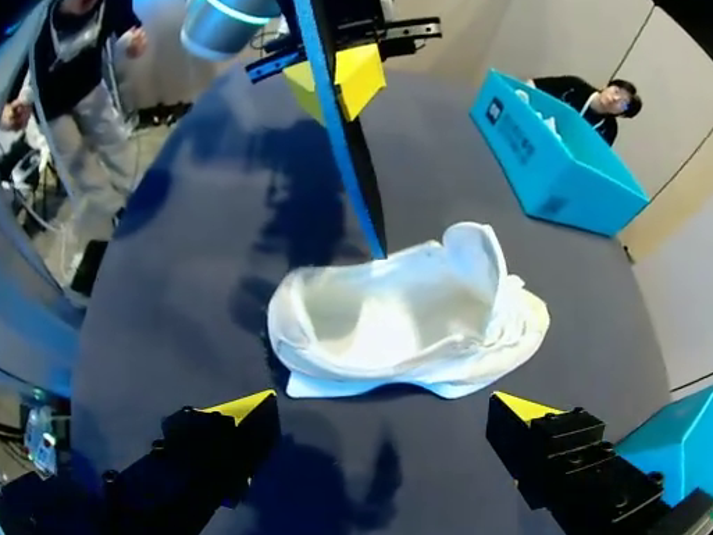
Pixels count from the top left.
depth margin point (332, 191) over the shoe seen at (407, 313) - 6 inches.
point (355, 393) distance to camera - 10 inches.
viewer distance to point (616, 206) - 16 inches.
